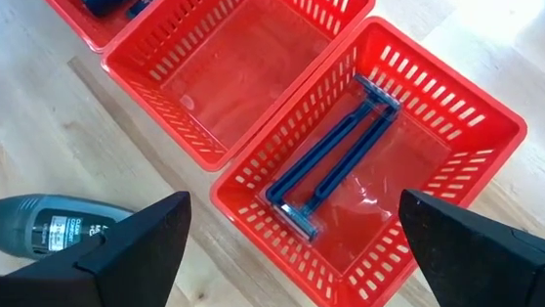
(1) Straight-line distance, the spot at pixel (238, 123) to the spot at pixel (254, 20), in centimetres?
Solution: 8.9 cm
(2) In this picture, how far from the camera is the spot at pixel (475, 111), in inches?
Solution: 7.5 in
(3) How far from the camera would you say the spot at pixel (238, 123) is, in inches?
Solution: 9.9 in
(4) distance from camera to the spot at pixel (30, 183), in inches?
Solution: 10.4 in
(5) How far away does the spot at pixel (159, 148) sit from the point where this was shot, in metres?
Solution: 0.258 m
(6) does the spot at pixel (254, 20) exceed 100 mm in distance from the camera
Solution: Yes
